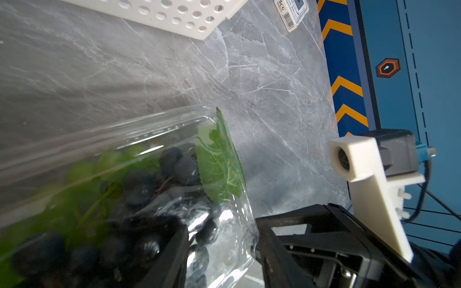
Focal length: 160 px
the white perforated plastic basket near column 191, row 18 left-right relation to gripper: left
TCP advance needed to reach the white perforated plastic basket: 5.1 inches
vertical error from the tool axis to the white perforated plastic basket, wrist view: 4.6 inches up
